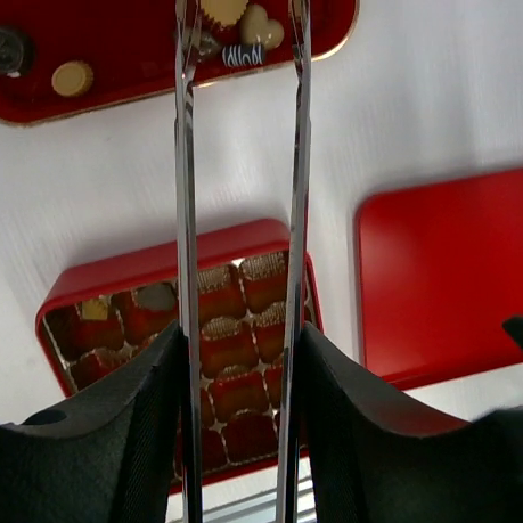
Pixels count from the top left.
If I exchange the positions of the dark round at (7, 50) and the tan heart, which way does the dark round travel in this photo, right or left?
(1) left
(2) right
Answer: 2
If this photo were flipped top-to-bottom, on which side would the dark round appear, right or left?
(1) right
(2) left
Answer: 2
